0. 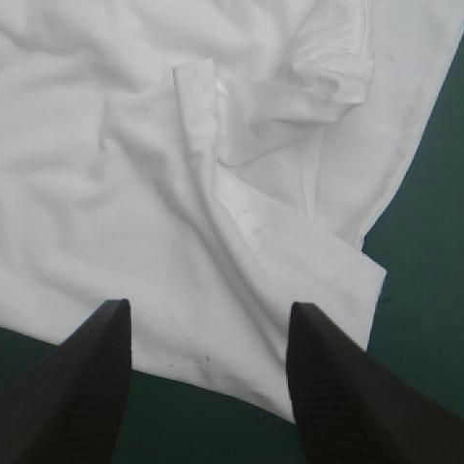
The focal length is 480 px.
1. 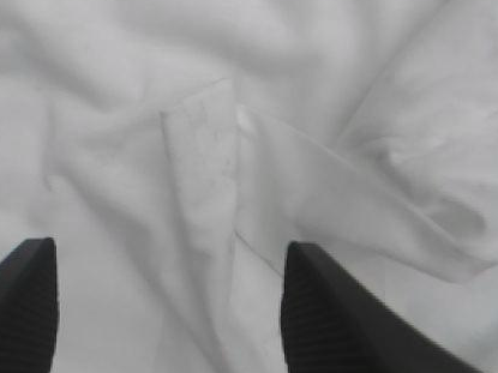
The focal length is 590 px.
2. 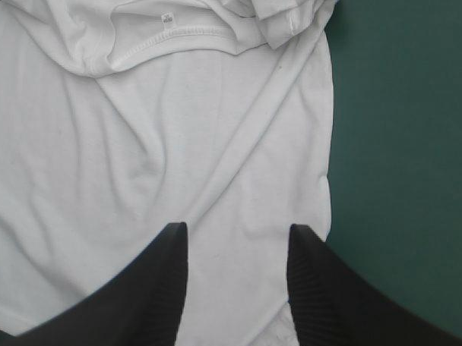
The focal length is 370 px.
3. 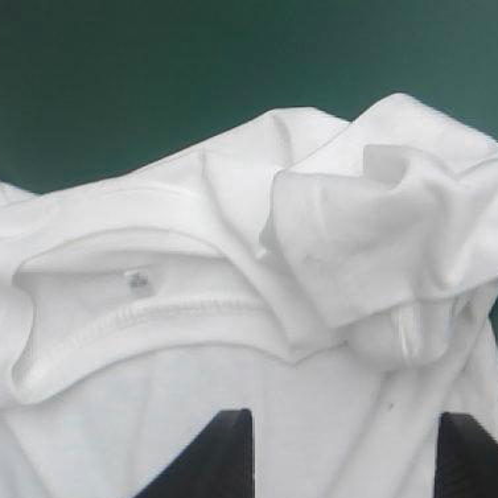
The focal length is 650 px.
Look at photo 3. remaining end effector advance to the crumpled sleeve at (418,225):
0.14 m
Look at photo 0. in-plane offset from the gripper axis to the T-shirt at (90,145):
left: 0.08 m, up: 0.00 m
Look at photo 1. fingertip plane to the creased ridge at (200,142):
0.10 m
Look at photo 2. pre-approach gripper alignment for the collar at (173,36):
left: 0.07 m, up: 0.05 m
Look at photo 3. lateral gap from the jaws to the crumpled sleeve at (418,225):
right: 0.03 m
